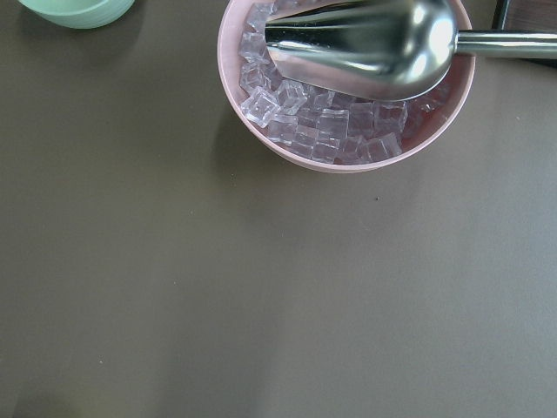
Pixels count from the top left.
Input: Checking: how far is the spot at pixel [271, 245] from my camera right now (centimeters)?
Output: Around 38.1 centimeters.
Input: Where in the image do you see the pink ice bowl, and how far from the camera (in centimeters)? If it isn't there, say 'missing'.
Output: [349, 153], 33.7 centimeters
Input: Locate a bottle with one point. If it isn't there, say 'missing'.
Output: missing
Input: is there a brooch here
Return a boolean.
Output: False
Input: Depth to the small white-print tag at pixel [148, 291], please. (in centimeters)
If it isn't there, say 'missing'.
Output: missing
